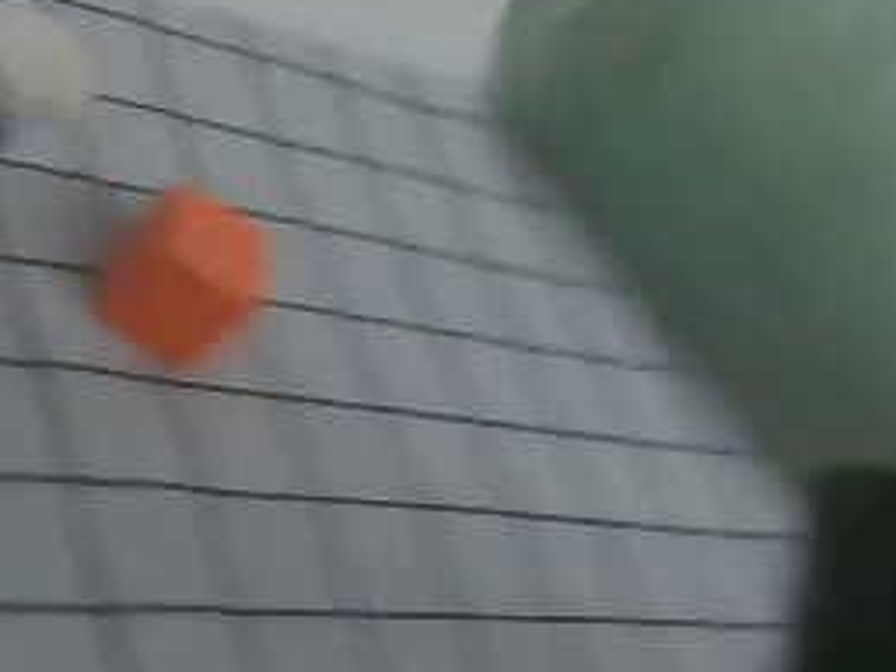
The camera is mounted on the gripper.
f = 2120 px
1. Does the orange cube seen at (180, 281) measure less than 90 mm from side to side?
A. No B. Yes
B
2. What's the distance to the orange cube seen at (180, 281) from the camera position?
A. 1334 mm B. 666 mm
B
